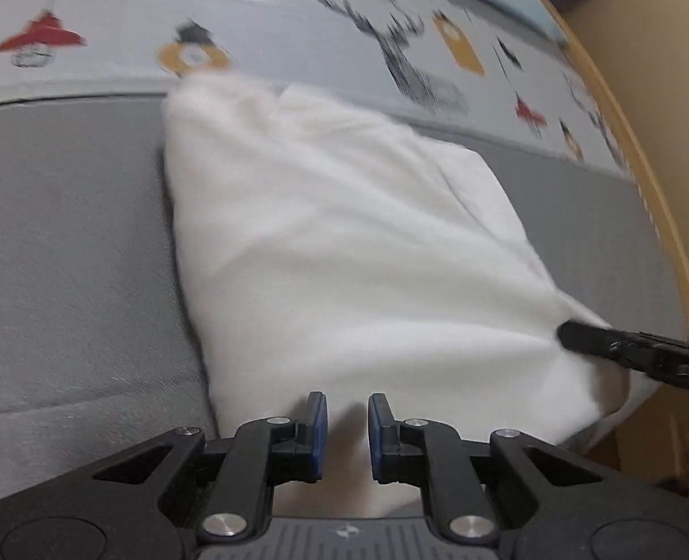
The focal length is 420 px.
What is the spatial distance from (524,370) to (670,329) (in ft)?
2.089

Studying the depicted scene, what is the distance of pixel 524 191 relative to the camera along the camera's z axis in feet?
1.494

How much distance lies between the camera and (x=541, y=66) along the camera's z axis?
27.99 inches

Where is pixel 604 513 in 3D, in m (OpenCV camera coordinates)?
(0.045, 0.040, 0.054)

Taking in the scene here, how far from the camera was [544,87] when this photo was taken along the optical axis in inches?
26.00

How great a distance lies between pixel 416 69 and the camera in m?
0.440

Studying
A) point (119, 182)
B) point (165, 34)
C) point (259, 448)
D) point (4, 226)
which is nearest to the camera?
point (259, 448)

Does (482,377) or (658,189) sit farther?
(658,189)

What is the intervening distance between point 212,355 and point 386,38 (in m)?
0.420

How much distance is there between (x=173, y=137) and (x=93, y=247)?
0.077 meters

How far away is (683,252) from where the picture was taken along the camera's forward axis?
703 mm

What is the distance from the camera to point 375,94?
1.247ft

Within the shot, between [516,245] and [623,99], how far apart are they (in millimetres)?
1298

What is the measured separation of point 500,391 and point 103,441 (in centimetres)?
21.0

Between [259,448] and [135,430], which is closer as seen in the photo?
[259,448]

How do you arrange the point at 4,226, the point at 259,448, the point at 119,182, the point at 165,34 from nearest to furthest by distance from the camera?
1. the point at 259,448
2. the point at 4,226
3. the point at 119,182
4. the point at 165,34

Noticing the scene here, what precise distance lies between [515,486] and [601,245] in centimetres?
57.7

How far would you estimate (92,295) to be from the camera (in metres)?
0.198

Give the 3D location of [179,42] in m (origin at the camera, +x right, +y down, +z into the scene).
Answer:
(-0.136, -0.197, 0.288)

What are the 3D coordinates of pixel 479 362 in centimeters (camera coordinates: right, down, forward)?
(7.0, 4.2, 20.7)

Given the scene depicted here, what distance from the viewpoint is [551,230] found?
45.9cm

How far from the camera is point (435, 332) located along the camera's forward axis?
7.95 inches
